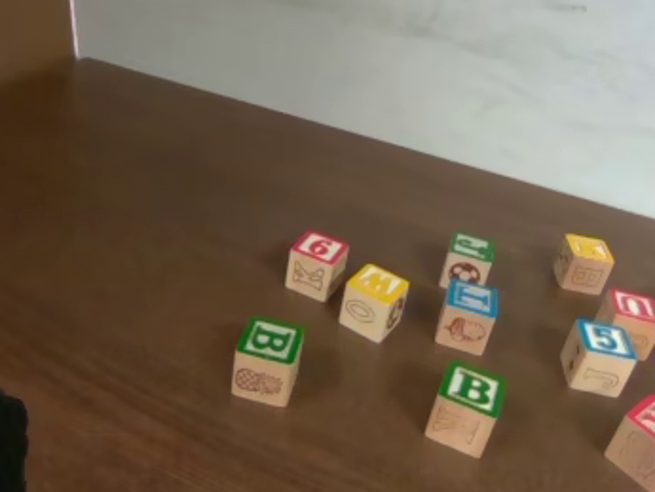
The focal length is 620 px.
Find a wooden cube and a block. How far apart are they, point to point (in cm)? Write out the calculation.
Wooden cube: pixel (266, 350), depth: about 31.0 cm
Block: pixel (466, 411), depth: about 29.9 cm
Difference across the image: about 10.2 cm
Depth difference = 31.0 - 29.9 = 1.1 cm
Straight-line distance = sqrt(difference across the image^2 + depth difference^2) = sqrt(10.2^2 + 1.1^2) = 10.3 cm
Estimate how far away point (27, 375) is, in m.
0.310
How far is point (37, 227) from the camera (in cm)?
42.6
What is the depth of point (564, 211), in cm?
56.8
